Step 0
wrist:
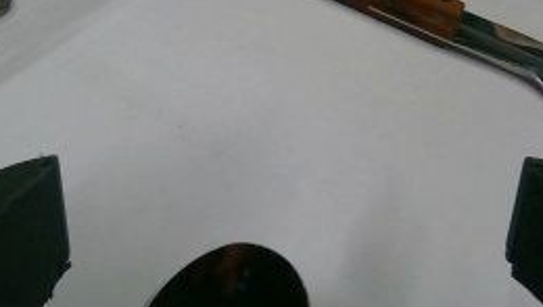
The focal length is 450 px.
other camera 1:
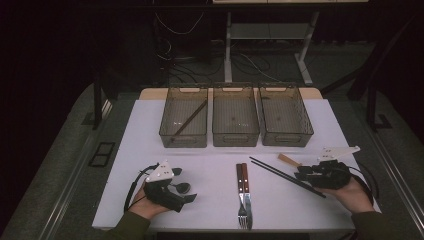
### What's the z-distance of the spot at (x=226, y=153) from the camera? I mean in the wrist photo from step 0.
Around 0.161 meters.

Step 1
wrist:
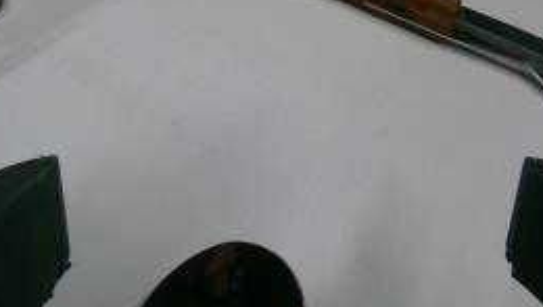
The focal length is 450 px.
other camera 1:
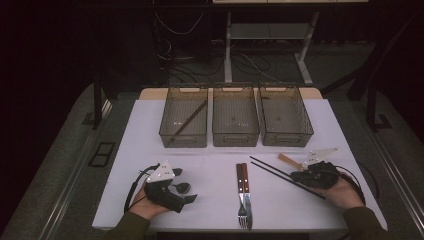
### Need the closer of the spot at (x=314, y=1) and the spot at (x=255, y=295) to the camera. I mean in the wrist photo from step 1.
The spot at (x=255, y=295).

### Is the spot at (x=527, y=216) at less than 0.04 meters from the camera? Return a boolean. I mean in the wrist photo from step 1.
False

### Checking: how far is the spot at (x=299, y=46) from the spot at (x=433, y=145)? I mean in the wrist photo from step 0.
Around 0.071 meters.

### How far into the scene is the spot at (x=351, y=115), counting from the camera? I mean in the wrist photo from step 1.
Around 0.179 meters.

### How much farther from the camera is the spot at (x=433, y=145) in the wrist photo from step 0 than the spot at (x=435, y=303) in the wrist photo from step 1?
0.041 meters.

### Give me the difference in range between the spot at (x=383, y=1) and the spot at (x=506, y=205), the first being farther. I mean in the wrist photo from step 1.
Around 0.051 meters.

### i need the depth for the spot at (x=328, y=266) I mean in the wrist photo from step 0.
Around 0.141 meters.

